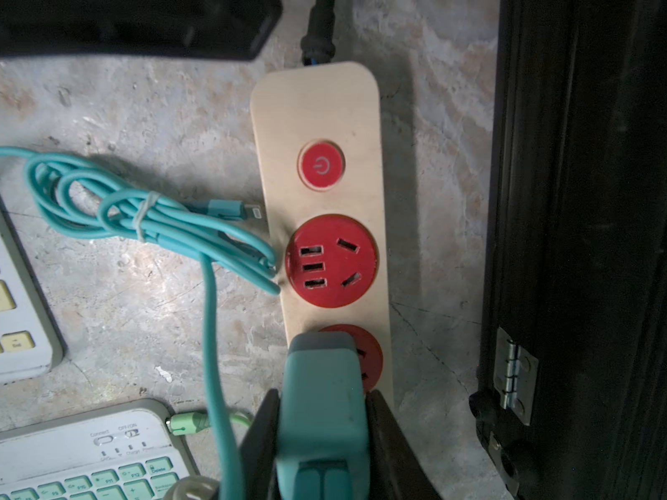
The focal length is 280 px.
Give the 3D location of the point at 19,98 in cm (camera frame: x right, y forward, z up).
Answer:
(-13.2, 11.0, 5.9)

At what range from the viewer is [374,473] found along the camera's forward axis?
0.077 m

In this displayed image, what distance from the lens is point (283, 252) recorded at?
0.111 metres

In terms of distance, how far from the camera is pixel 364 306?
120 mm

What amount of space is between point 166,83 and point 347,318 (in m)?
0.121

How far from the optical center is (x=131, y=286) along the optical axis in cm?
13.6

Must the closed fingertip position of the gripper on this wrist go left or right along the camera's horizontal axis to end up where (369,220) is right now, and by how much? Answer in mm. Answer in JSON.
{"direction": "right", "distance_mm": 19}

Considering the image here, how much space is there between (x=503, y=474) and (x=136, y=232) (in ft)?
0.652

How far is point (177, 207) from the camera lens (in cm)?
10.7

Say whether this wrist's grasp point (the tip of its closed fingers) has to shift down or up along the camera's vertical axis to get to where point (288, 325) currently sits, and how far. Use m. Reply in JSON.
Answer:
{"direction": "up", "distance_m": 0.020}

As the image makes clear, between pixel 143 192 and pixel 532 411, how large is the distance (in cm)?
17.7

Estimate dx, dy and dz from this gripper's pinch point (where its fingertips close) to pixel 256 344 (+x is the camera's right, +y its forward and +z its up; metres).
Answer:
(-0.038, 0.057, 0.001)

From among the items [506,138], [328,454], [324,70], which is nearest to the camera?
[328,454]

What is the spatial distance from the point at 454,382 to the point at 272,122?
0.167 metres

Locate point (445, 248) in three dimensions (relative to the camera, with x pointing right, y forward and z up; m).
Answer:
(0.057, 0.149, 0.001)

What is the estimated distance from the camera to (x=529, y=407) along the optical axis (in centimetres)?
12.1

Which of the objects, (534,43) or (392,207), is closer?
(534,43)

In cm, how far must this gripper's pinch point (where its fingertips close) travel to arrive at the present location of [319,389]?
1.3

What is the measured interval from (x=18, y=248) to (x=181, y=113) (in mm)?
101

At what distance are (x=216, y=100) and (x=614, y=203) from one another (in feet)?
0.475

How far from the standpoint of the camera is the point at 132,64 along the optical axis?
11.1 cm

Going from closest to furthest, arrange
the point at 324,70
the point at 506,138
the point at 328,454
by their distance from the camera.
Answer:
the point at 328,454 < the point at 324,70 < the point at 506,138

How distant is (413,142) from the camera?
132 millimetres

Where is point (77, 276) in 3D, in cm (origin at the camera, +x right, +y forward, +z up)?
(-12.7, 13.2, -1.2)

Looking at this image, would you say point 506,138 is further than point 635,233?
Yes

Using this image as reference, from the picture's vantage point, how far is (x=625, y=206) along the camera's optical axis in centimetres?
8.6
